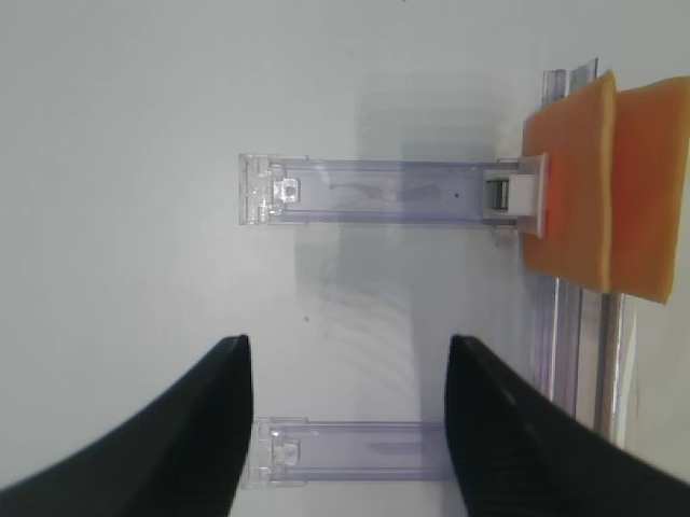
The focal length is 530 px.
Operator: Tell me how far into the scene the spot at pixel (95, 38) sits, measured from the camera. Roughly is fine.
Robot: In camera coordinates, the spot at pixel (95, 38) has a depth of 28 centimetres.
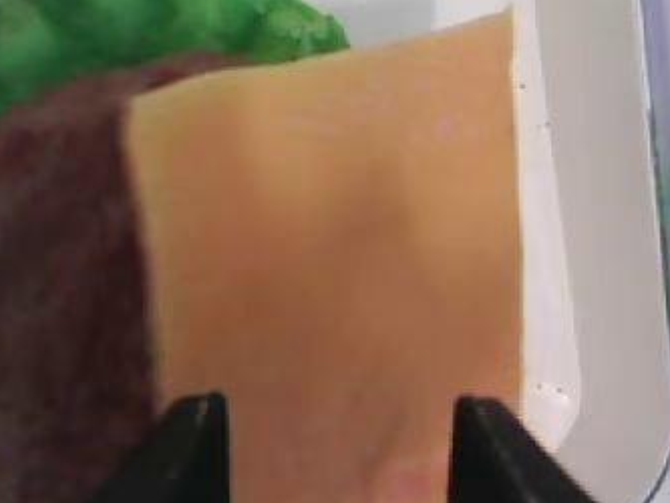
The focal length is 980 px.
Operator: Tell me how far into the scene the spot at pixel (204, 101) sits, measured from the camera. Roughly is fine.
Robot: In camera coordinates, the spot at pixel (204, 101) has a depth of 14 centimetres.
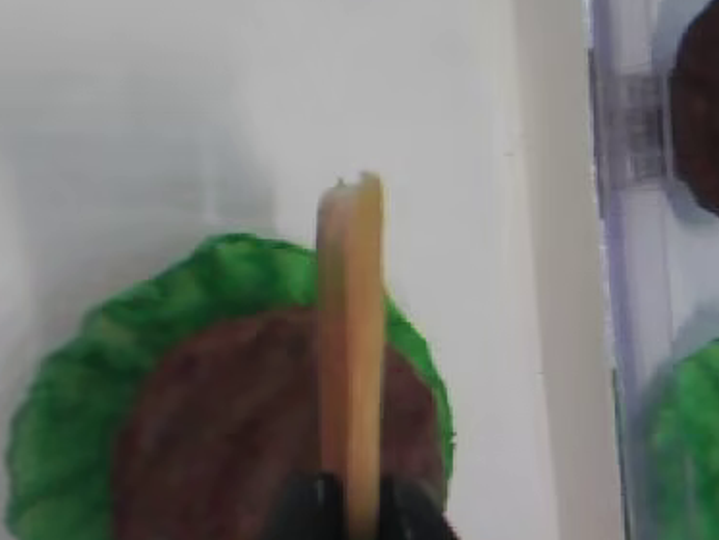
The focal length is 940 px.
Operator: Tell me how far into the scene the spot at pixel (654, 228) sits, measured from the camera. Roughly is fine.
Robot: In camera coordinates, the spot at pixel (654, 228) has a depth of 31 centimetres.
